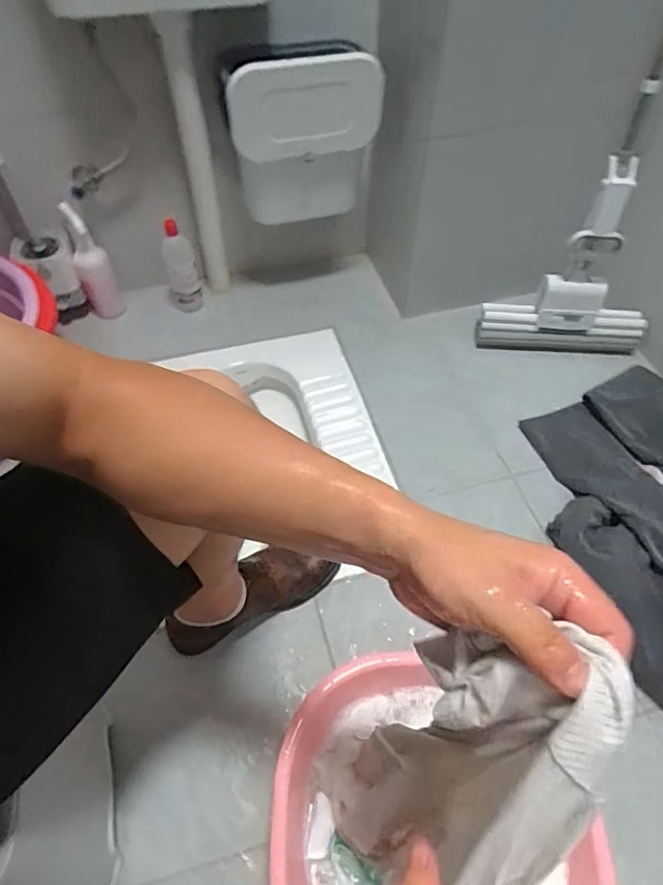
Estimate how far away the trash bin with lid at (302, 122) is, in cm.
91.0
